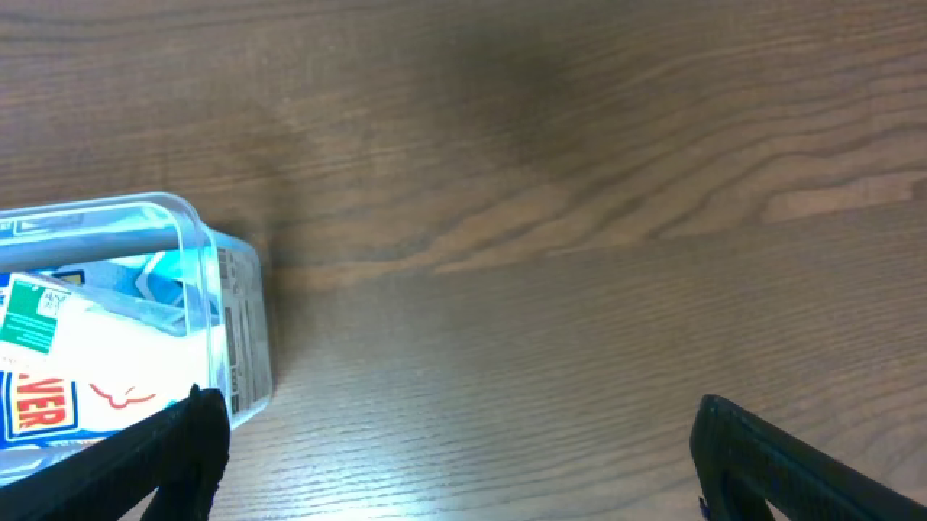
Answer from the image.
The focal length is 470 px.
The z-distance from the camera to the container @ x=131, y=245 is 27 cm.
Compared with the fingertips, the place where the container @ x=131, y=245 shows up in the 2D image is higher.
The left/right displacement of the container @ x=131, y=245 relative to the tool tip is 19 cm left.
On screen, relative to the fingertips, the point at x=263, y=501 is lower.
